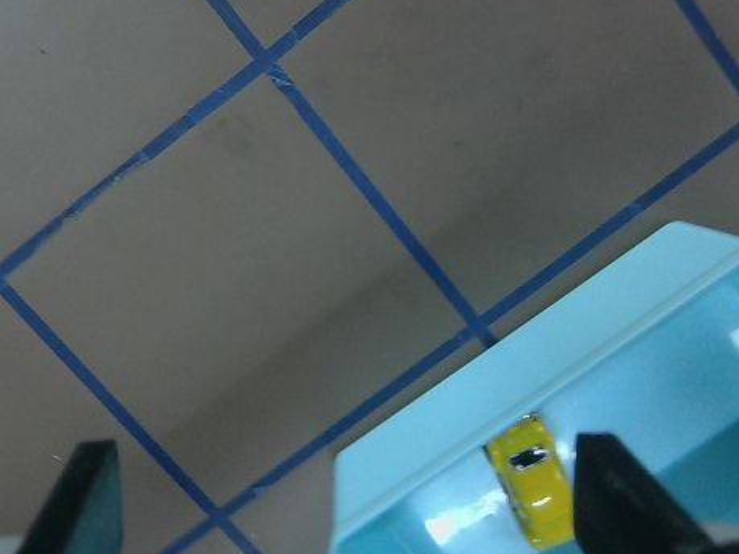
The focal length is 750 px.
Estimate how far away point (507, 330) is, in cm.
53.0
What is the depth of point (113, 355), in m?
0.531
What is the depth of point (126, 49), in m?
0.489
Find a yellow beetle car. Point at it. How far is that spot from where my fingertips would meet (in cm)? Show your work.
Where the fingertips would meet: pixel (341, 453), depth ≈ 16.0 cm
Yellow beetle car: pixel (525, 461), depth ≈ 51.1 cm
Ahead = object depth - fingertip depth = 51.1 - 16.0 = 35.1 cm
Right of the fingertips ≈ 15.1 cm
Down from the fingertips ≈ 13.2 cm
Distance = √(ahead² + right² + down²) = √(35.1² + 15.1² + 13.2²) = 40.4 cm
